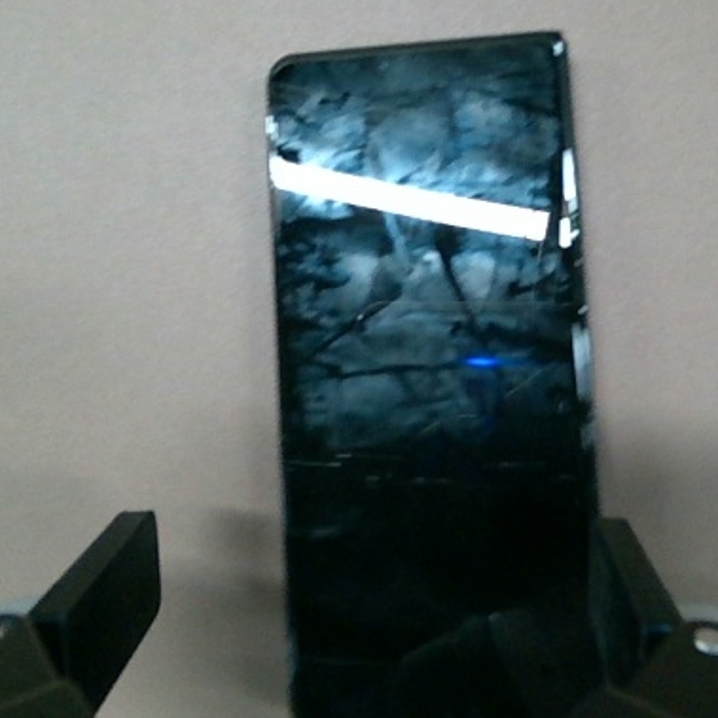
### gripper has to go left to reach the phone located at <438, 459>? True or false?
False

